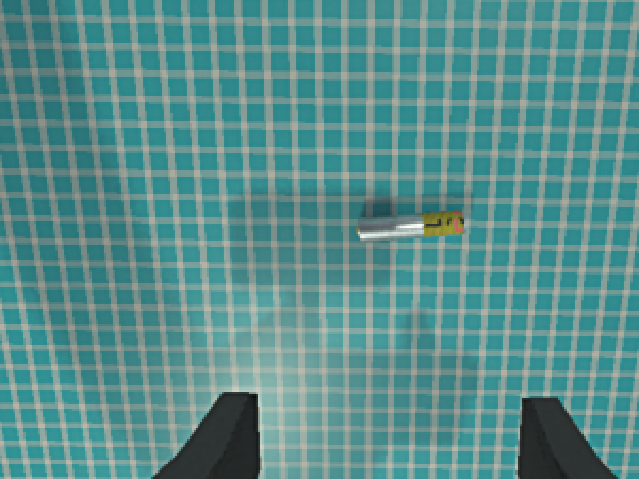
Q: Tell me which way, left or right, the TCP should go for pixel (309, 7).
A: left
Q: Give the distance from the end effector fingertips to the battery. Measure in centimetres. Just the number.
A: 12.1
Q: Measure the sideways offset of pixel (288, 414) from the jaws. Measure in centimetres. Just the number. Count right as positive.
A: -4.9
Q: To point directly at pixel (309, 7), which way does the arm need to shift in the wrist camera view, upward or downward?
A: up
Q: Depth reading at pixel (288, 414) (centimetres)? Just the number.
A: 25.5
